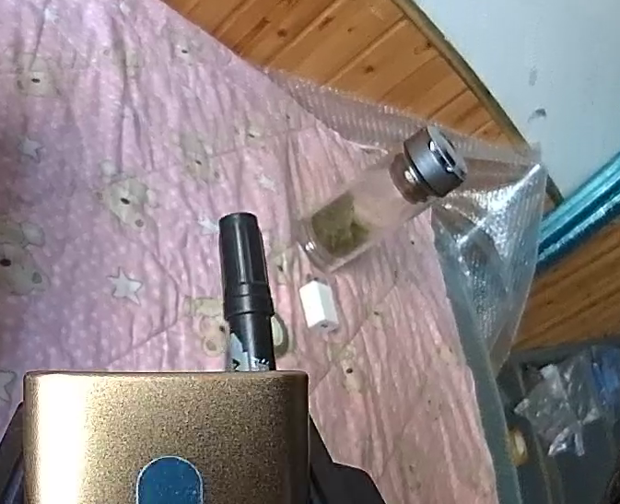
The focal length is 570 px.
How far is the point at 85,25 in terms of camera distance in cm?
51.3

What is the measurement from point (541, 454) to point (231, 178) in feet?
4.96

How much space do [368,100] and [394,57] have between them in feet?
0.28

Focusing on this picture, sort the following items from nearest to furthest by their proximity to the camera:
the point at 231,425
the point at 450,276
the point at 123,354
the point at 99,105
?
the point at 231,425 < the point at 123,354 < the point at 99,105 < the point at 450,276

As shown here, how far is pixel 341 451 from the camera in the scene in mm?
485

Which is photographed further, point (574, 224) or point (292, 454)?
point (574, 224)

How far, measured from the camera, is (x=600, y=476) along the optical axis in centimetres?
159.6

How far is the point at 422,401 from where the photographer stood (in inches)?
25.84

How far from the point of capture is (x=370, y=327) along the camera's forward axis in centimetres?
64.4

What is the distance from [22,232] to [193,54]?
1.290ft

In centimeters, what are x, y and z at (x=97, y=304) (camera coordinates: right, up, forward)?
(-14.0, -3.5, 35.6)

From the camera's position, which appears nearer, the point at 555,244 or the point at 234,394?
the point at 234,394

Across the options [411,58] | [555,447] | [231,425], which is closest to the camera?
[231,425]

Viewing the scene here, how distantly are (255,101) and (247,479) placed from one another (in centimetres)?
67.2

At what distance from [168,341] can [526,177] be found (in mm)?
836

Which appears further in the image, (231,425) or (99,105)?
(99,105)

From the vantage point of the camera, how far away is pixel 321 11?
727 mm

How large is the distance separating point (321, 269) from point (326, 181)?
6.51 inches

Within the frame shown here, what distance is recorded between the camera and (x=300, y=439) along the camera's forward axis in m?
0.09

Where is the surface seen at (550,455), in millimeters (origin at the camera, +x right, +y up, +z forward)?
(801, -617, 1627)

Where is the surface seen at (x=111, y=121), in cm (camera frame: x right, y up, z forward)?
(-16.8, 11.5, 46.4)

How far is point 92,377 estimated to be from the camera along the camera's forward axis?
81 mm

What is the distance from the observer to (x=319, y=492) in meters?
0.09
